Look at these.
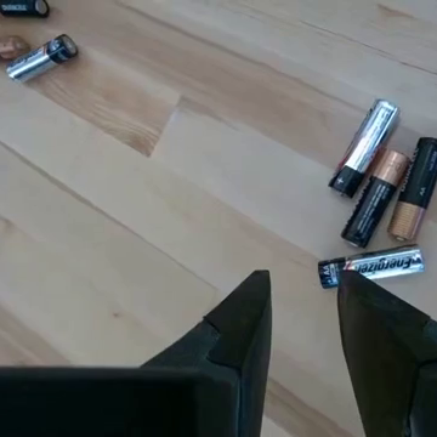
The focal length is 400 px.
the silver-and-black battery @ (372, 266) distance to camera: 0.19 m
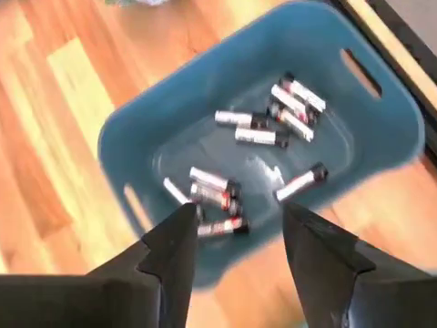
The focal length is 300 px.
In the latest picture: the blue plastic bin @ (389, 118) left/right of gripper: right
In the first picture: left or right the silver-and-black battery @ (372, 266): right
